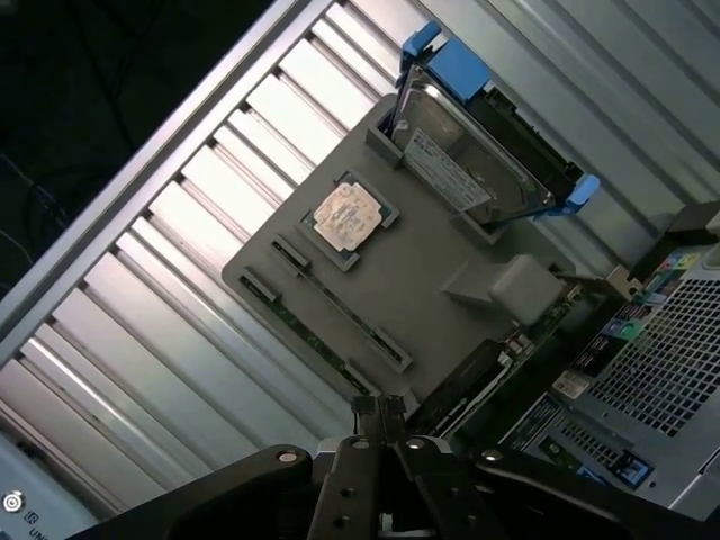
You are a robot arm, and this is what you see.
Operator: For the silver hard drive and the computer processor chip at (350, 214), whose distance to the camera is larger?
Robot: computer processor chip
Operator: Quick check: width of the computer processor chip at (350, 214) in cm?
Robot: 4.9
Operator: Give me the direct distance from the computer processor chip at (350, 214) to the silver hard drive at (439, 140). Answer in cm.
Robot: 11.0
